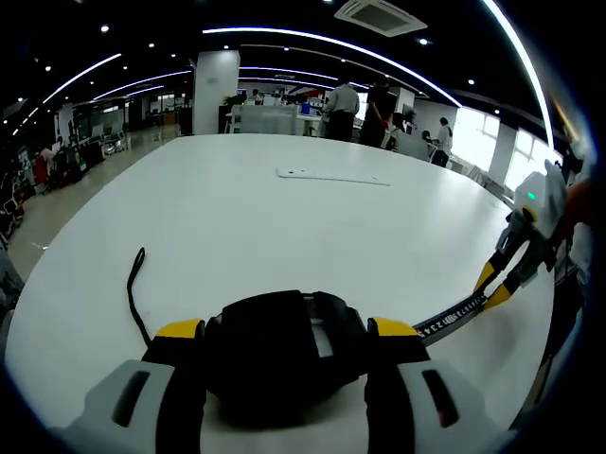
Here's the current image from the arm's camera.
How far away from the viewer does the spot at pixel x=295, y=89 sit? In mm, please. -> 5418 millimetres
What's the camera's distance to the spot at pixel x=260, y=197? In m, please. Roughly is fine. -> 0.32 metres
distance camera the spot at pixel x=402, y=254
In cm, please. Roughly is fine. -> 24 centimetres
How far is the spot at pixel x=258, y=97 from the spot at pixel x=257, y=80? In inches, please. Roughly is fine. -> 40 inches
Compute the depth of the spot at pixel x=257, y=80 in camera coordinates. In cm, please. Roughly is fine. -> 518 centimetres
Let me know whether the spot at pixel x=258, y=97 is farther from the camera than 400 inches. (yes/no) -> no
